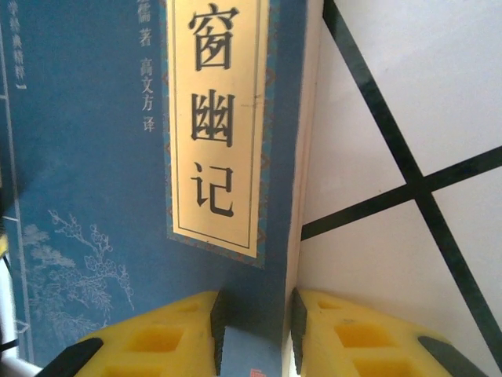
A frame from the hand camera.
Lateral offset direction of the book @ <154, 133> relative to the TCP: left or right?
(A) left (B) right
A
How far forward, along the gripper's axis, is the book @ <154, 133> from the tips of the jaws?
19 millimeters
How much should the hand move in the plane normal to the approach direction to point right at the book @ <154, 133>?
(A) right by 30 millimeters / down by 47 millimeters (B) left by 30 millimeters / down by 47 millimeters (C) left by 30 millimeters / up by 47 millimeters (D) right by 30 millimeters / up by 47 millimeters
C
